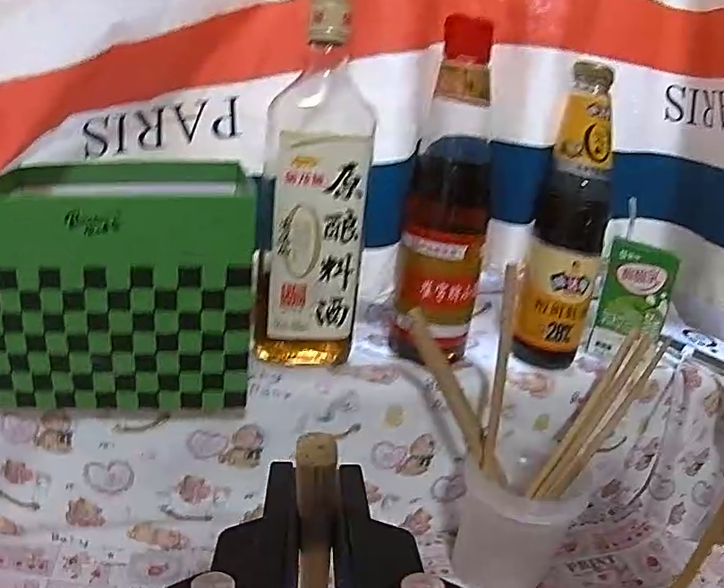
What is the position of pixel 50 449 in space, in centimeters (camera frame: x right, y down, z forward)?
(-20.9, 10.3, 31.7)

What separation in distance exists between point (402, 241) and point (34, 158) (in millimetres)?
280

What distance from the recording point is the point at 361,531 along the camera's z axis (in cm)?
8.8

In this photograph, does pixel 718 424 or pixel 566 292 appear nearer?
pixel 566 292

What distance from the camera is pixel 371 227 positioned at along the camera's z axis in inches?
15.75

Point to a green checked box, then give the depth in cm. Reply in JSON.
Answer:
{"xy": [104, 286], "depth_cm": 27.3}

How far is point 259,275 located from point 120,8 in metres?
0.203

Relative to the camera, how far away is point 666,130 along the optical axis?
43.8 centimetres

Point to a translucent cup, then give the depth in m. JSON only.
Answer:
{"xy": [516, 536], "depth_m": 0.339}

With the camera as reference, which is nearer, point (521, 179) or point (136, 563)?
point (136, 563)

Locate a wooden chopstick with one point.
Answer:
[310,573]

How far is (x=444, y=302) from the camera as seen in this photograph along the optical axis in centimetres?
39.2

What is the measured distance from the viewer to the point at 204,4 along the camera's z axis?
0.329m

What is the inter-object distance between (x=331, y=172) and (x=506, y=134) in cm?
15.1

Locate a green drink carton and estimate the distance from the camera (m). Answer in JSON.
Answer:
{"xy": [638, 295], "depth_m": 0.442}

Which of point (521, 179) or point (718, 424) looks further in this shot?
point (718, 424)

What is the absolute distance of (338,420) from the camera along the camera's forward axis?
1.217ft

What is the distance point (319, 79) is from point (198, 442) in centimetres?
25.1

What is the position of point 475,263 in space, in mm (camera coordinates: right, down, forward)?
(82, -22, 390)

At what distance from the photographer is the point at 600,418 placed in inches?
15.20

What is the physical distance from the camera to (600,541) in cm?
43.4
